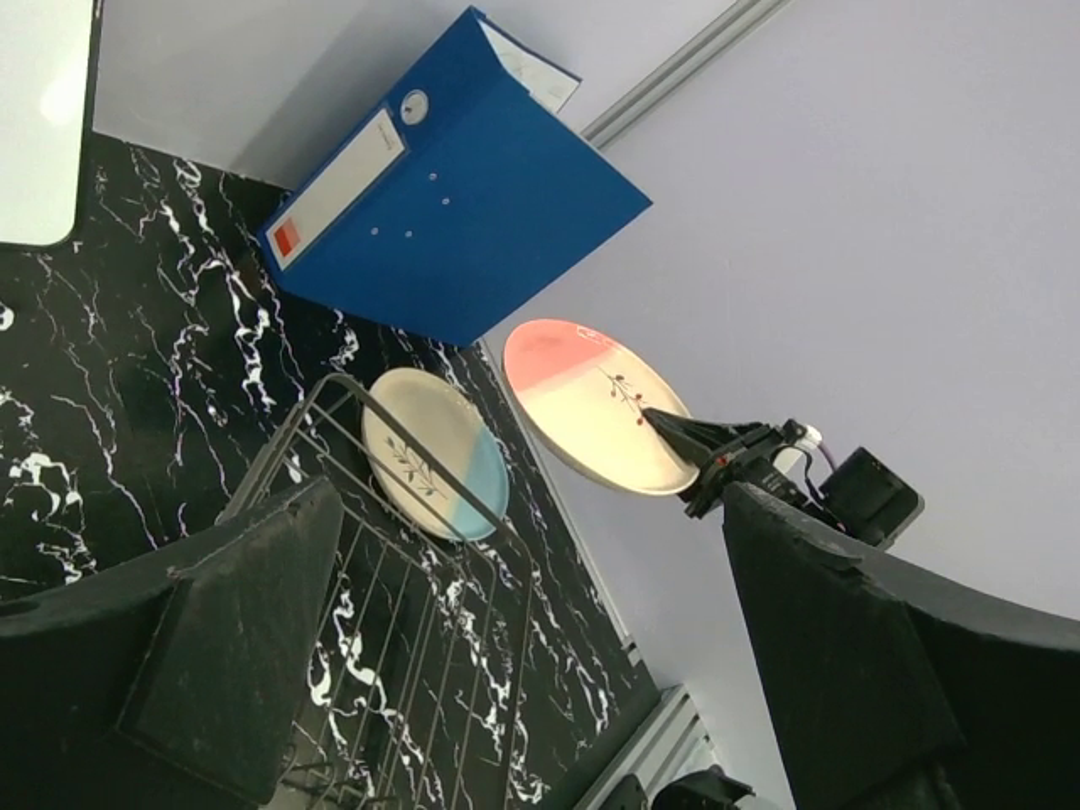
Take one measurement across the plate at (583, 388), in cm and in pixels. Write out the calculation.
True size ≈ 20.3 cm
Opposite edges: (520, 327), (681, 488)
Apparent size = √((681 − 520)² + (488 − 327)²) = 228 px
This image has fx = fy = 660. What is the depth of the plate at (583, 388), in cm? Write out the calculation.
Distance = focal length × true size ÷ apparent size = 660 × 20.3 ÷ 228 = 58.8 cm
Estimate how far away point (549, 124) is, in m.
0.581
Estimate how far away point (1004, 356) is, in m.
0.713
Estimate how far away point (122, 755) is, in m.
0.071
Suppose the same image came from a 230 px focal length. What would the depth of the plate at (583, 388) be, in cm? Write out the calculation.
Distance = focal length × true size ÷ apparent size = 230 × 20.3 ÷ 228 = 20.5 cm
